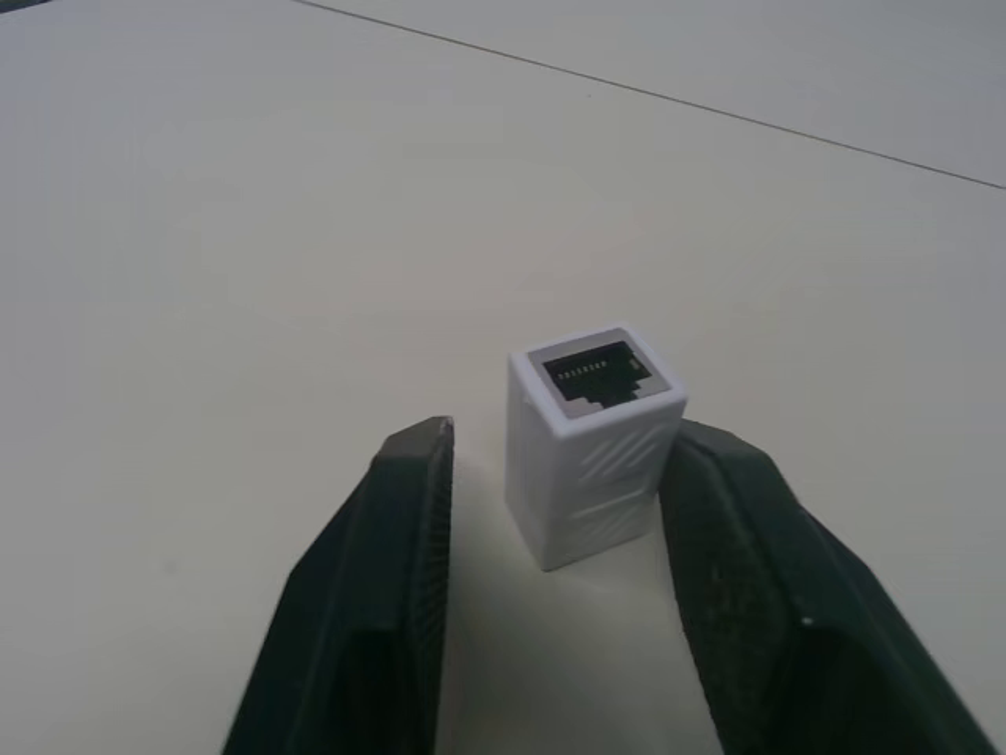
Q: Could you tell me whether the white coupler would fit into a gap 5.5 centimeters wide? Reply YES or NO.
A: YES.
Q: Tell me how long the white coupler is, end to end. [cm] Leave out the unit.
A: 3
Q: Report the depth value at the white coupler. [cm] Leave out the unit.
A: 8
